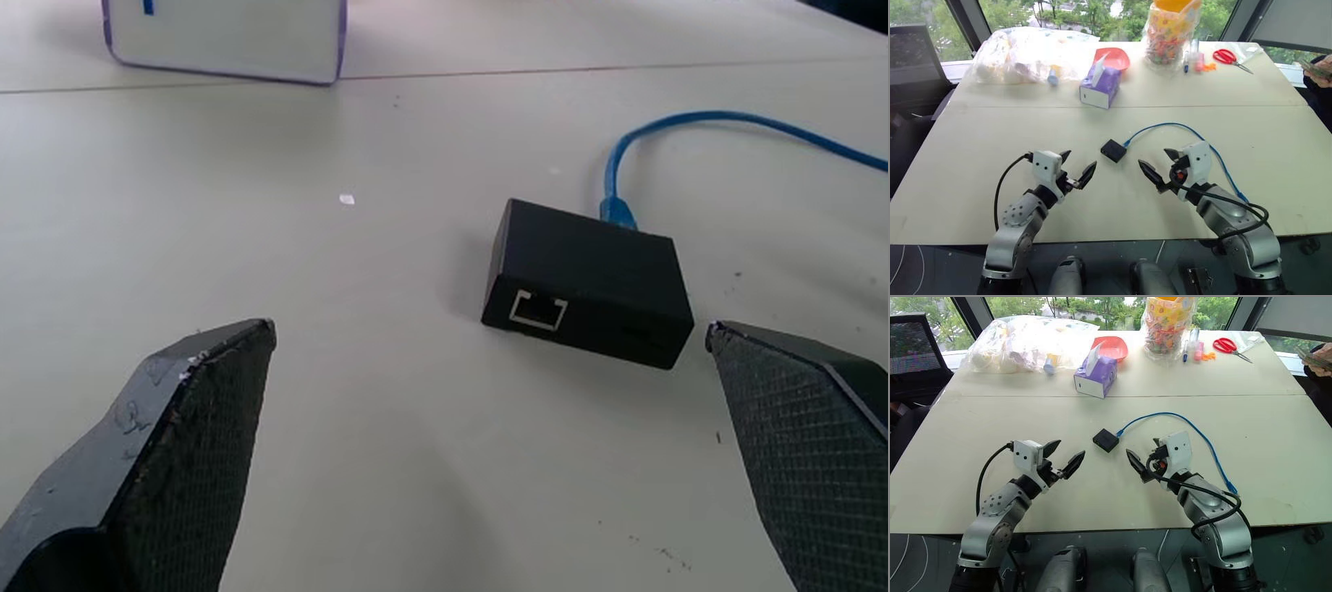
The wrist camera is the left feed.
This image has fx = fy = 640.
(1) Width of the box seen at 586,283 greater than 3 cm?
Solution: Yes
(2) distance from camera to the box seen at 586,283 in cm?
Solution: 17.7 cm
